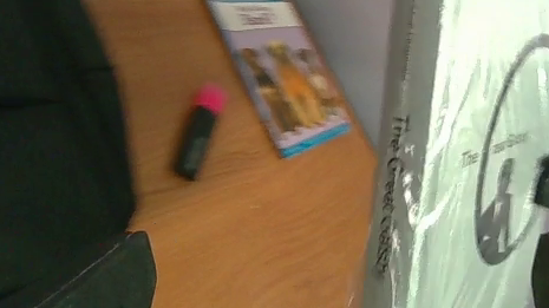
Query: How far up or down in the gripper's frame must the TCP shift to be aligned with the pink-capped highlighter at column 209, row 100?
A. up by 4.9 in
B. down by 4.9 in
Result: B
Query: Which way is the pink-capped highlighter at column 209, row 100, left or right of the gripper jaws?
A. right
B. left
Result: B
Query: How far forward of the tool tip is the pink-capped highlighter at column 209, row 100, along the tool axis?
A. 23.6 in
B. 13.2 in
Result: B
